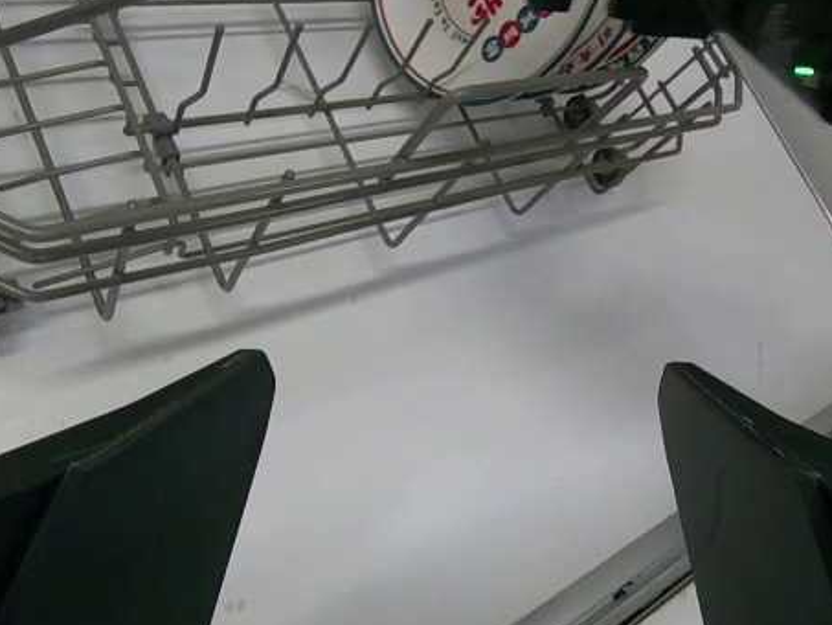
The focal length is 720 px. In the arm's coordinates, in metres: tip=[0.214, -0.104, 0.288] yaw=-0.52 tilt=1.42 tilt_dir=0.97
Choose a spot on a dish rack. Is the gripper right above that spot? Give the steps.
Dish rack: pixel (153, 85)
Spot straight below the gripper: (212, 558)
Gap right in the image ≈ -0.092 m
Gap up in the image ≈ 0.271 m
Image right, in the arm's axes = (cos(yaw), sin(yaw)) = (cos(-0.52), sin(-0.52)) = (0.868, -0.497)
Image up, in the arm's axes = (-sin(yaw), cos(yaw)) = (0.497, 0.868)
Move = gap right · image right + gap up · image up = -0.092 · (0.868, -0.497) + 0.271 · (0.497, 0.868) = (0.055, 0.281) m
Goal = tip + move = (0.214, -0.104) + (0.055, 0.281) = (0.269, 0.177) m
Distance to move = √(0.055² + 0.281²) = 0.286 m
Lined up (within 0.02 m)? 0.286 ≥ 0.02, so no
